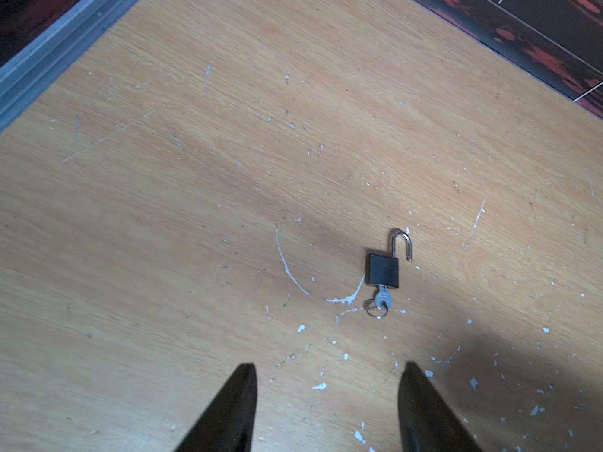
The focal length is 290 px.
Do you know how far the fingertips are from the small black padlock at <382, 267>? -> About 19.7 cm.
